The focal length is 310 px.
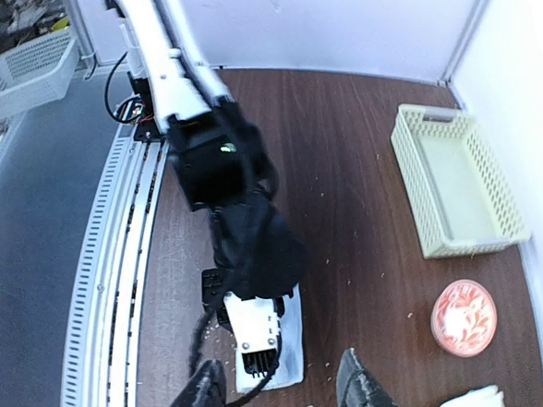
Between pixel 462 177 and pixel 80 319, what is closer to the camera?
pixel 80 319

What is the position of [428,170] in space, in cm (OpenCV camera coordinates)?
(31.3, -6.7, 57.3)

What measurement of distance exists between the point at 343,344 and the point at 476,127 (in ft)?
1.720

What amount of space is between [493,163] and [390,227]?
27.3 centimetres

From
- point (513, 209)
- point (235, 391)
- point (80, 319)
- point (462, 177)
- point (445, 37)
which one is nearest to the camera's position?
point (235, 391)

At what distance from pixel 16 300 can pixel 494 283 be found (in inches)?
33.89

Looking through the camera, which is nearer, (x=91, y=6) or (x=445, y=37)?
(x=91, y=6)

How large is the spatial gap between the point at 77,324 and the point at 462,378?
61.3 centimetres

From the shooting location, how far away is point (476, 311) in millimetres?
402

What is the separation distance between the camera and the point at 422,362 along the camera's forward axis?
0.394m

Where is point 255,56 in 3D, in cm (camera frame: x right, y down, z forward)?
(-4.4, -38.9, 76.9)

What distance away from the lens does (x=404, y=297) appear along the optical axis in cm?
44.8

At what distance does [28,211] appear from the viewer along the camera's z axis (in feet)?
1.632

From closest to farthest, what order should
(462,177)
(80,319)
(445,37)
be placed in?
(80,319) < (462,177) < (445,37)

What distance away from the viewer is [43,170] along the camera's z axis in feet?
1.802

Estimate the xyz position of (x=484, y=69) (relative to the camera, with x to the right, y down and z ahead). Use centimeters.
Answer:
(53.9, -34.3, 61.8)

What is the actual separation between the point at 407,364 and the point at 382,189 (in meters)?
0.308

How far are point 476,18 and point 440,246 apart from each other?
630 mm

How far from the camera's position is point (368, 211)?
52.5 centimetres

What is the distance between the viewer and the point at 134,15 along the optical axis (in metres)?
0.245

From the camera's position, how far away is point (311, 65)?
790mm

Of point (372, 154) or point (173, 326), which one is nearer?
point (173, 326)

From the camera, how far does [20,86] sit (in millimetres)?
553
